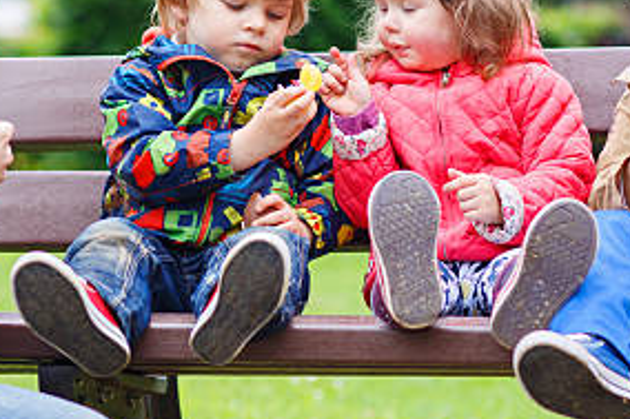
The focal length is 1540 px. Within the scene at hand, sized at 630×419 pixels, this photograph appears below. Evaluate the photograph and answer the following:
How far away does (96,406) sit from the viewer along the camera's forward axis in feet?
8.47

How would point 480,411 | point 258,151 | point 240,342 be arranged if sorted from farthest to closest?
point 480,411 > point 258,151 > point 240,342

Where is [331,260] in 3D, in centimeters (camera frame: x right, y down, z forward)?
(9, 26, 802)

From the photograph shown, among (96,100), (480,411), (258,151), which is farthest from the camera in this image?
(480,411)

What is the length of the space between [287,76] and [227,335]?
0.80 m

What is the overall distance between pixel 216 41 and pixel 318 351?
77 centimetres

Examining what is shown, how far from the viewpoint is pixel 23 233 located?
10.4 ft

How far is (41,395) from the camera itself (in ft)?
7.37

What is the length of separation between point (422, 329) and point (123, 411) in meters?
0.63

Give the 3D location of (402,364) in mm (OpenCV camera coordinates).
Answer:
(135, 239, 2384)

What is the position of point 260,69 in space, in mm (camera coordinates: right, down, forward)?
(-102, -262, 2890)

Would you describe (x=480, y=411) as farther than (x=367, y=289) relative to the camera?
Yes

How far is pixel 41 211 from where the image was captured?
319cm

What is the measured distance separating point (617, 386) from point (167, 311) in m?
0.89

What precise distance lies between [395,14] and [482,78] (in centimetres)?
21

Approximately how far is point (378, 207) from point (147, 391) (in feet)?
2.07

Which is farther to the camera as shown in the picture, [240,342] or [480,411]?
[480,411]

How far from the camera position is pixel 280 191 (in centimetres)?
287

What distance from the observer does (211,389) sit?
542 centimetres

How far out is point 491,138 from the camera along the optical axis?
296cm

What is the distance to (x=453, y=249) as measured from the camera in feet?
9.44

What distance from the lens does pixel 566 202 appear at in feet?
7.53

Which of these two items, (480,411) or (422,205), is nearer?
(422,205)
